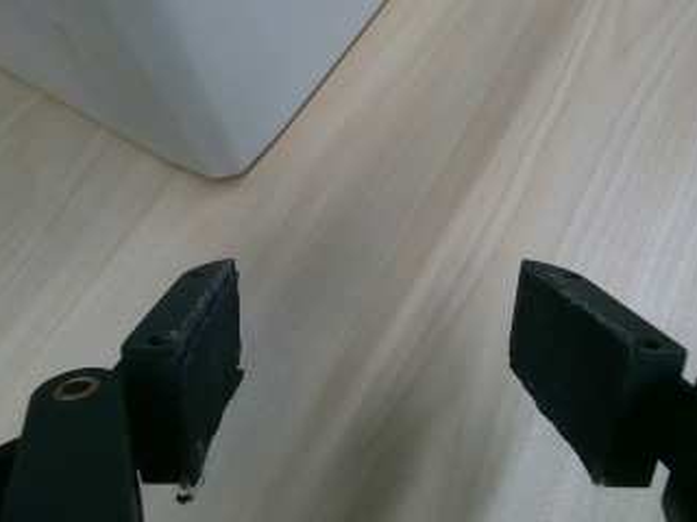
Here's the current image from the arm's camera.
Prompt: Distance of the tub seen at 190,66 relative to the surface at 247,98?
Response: approximately 2.7 centimeters

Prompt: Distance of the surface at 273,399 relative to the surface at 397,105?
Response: approximately 11.3 centimeters

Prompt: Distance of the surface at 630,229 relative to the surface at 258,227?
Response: approximately 12.3 centimeters

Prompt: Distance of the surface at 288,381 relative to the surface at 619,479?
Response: approximately 9.2 centimeters

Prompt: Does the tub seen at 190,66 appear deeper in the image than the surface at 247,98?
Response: no

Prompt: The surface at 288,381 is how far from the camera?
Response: approximately 14.3 centimeters

